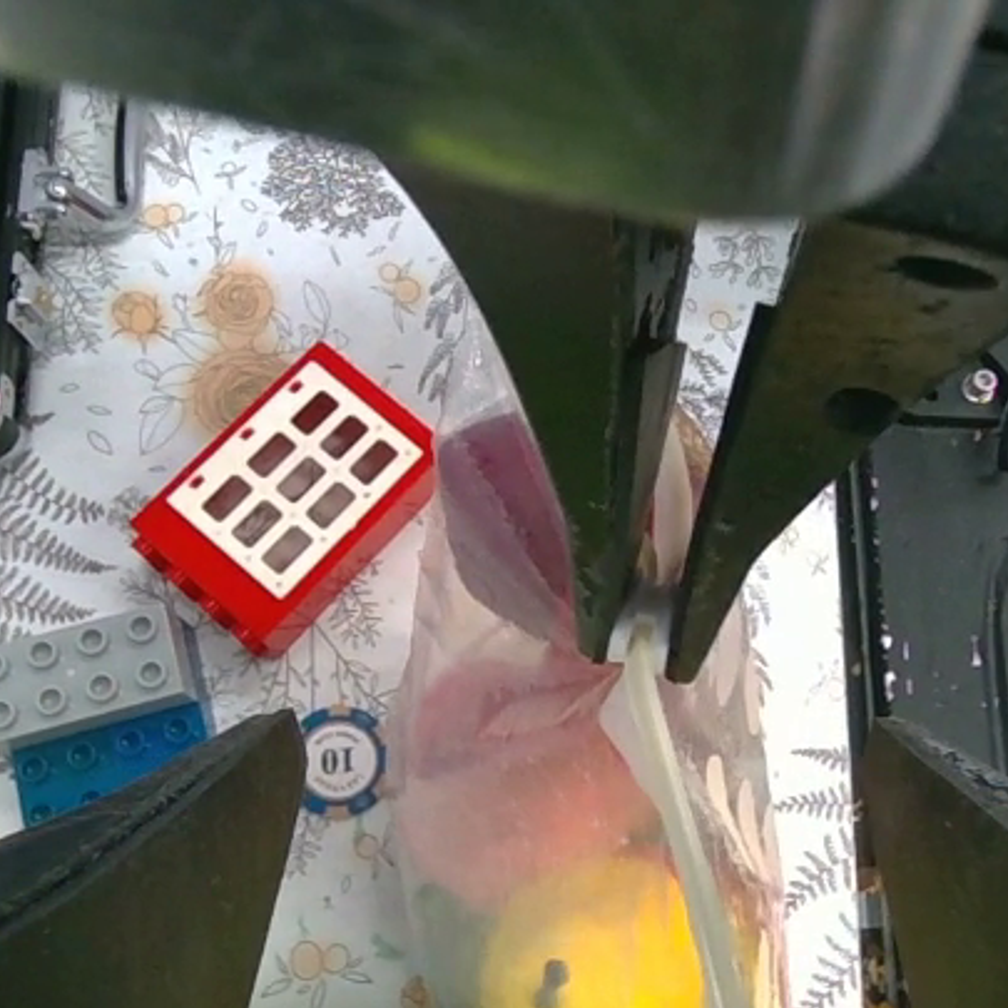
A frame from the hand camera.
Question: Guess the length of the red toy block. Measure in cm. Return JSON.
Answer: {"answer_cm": 9.8}

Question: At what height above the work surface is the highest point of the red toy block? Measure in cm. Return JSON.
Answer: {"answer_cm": 3.3}

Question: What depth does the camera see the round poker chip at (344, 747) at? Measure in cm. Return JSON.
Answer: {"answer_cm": 38.5}

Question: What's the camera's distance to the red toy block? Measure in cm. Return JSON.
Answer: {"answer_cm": 37.9}

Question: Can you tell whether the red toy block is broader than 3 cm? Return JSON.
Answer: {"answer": true}

